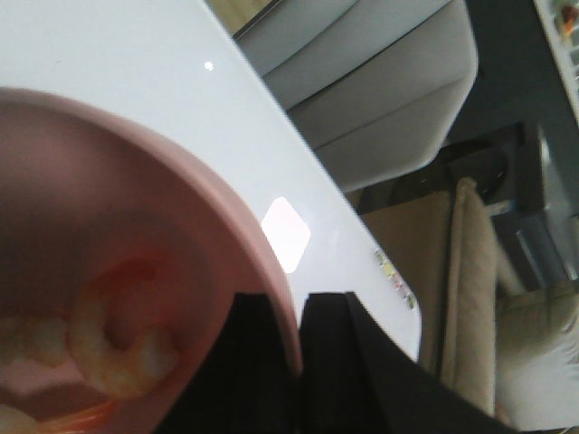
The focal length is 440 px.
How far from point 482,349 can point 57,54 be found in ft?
3.72

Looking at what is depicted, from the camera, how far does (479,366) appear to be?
1098 mm

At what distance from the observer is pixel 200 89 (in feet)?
1.65

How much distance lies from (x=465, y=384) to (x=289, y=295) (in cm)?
110.7

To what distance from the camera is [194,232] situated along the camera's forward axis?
0.504ft

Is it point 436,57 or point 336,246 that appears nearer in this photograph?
point 336,246

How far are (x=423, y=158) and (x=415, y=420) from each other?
0.96 metres

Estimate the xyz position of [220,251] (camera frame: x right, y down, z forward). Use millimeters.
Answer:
(-23, 16, 153)

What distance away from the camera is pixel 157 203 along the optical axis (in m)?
0.15

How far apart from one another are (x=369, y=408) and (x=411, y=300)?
2.370 feet

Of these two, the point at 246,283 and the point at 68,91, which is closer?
the point at 246,283

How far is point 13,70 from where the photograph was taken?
0.35 metres

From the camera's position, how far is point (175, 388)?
0.515 feet

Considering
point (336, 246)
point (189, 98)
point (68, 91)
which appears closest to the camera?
point (68, 91)

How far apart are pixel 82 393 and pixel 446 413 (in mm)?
134

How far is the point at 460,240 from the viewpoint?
1.37 m

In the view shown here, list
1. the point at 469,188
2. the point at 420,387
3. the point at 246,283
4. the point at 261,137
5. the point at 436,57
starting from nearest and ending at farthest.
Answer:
the point at 420,387
the point at 246,283
the point at 261,137
the point at 436,57
the point at 469,188

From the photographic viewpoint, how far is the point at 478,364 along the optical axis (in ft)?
3.60

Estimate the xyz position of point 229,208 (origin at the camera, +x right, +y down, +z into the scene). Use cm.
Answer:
(-1.5, 0.1, 11.4)

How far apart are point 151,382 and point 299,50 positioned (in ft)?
3.01

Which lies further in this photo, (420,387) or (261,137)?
(261,137)

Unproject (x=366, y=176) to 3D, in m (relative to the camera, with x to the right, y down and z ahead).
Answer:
(0.191, -0.071, 1.065)

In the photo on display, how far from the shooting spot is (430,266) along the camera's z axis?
1.36 meters
